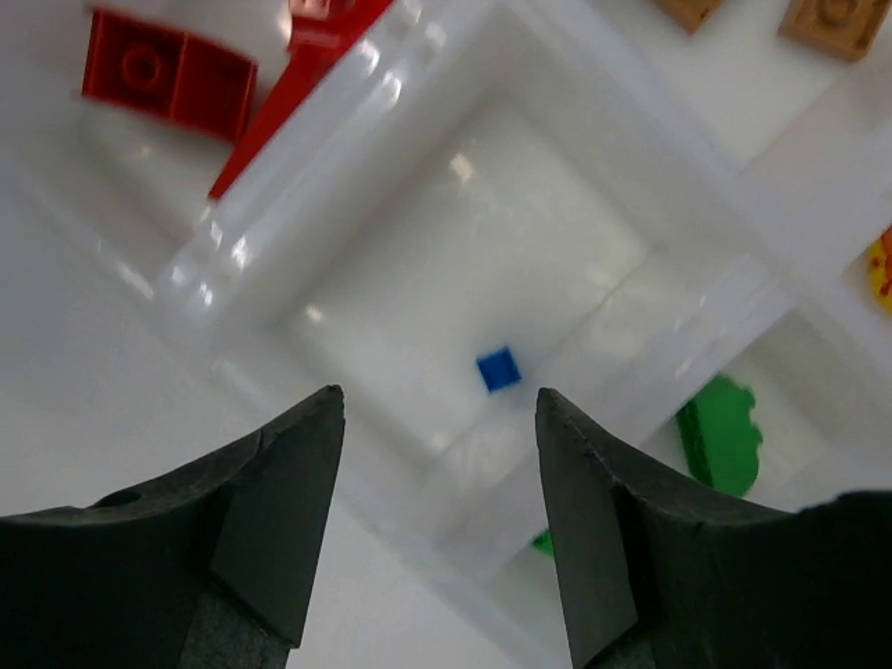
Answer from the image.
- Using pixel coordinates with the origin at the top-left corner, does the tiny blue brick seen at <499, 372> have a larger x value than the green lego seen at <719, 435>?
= no
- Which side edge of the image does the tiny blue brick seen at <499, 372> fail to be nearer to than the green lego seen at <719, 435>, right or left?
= right
